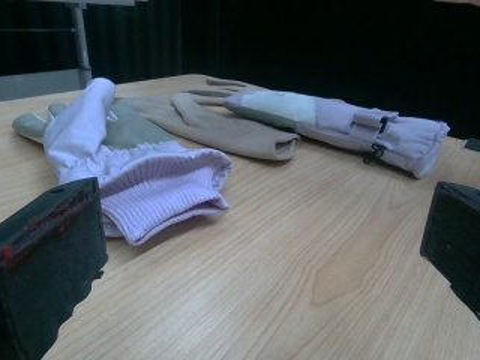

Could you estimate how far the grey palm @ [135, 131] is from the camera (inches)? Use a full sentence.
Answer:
The estimated depth of the grey palm @ [135, 131] from the camera is 11.7 inches.
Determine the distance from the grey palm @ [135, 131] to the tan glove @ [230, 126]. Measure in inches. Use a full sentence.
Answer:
The grey palm @ [135, 131] and the tan glove @ [230, 126] are 4.4 inches apart.
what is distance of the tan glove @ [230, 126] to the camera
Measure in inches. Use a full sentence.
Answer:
The tan glove @ [230, 126] sits 14.5 inches from the camera.
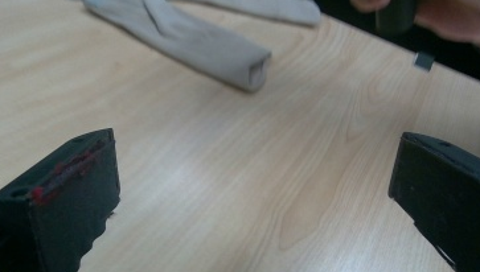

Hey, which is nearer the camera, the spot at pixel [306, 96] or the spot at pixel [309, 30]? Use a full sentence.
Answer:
For the spot at pixel [306, 96] versus the spot at pixel [309, 30], closer to the camera is the spot at pixel [306, 96].
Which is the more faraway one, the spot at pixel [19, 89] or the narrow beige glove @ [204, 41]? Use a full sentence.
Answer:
Out of the spot at pixel [19, 89] and the narrow beige glove @ [204, 41], the one further from the camera is the narrow beige glove @ [204, 41].
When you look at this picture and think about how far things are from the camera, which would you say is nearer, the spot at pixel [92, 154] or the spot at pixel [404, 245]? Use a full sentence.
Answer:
Of the two, the spot at pixel [92, 154] and the spot at pixel [404, 245], the one nearest the camera is the spot at pixel [92, 154].
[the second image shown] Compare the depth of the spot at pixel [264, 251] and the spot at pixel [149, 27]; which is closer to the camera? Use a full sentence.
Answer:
Between the spot at pixel [264, 251] and the spot at pixel [149, 27], the one that comes first in depth is the spot at pixel [264, 251].
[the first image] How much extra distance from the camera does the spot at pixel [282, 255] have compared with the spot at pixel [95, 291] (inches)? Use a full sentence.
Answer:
The distance from the camera to the spot at pixel [282, 255] exceeds that to the spot at pixel [95, 291] by 1.4 inches.
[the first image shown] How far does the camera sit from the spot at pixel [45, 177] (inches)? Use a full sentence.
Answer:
Looking through the camera, the spot at pixel [45, 177] is about 10.3 inches away.
